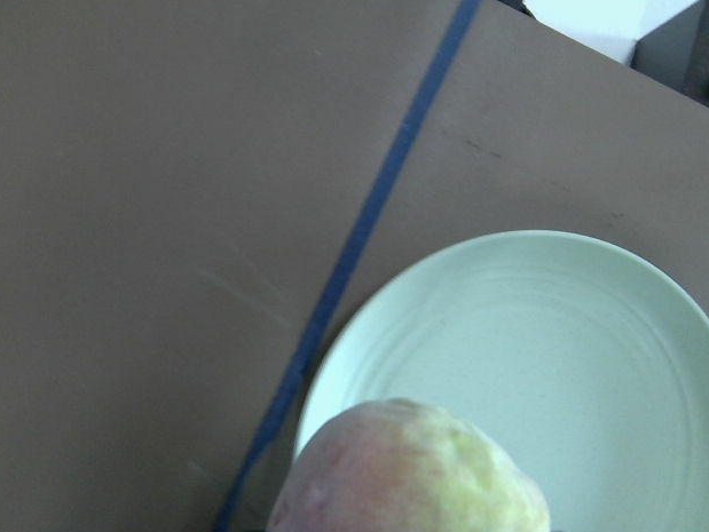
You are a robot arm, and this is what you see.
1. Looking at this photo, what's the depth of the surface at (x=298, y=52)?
Around 0.275 metres
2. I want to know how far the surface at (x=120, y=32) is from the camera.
Around 0.265 metres
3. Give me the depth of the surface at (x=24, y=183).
Around 0.258 metres
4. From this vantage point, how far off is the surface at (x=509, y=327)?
Around 0.277 metres
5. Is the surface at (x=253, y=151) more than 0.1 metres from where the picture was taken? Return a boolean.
True
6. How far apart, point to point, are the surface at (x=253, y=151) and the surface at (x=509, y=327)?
Around 0.161 metres
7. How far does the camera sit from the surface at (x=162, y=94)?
Around 0.266 metres
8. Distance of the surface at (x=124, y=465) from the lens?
Around 0.262 metres
